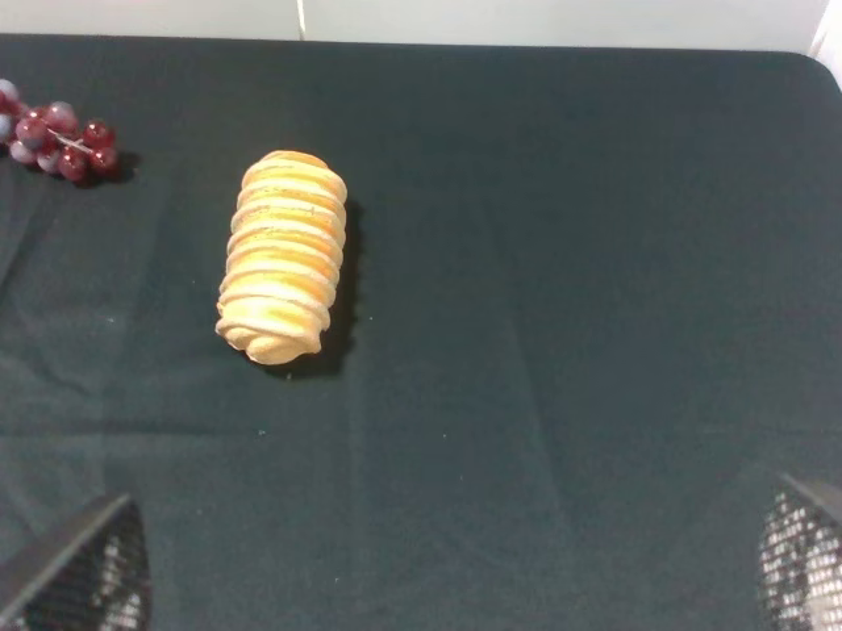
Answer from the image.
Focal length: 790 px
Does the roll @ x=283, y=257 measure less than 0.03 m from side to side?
no
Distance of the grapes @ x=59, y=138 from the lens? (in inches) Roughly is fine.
It's roughly 20 in from the lens.
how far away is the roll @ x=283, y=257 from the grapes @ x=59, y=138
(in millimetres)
Estimated: 185 mm.
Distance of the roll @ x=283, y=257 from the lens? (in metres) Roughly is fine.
0.43 m from the camera.
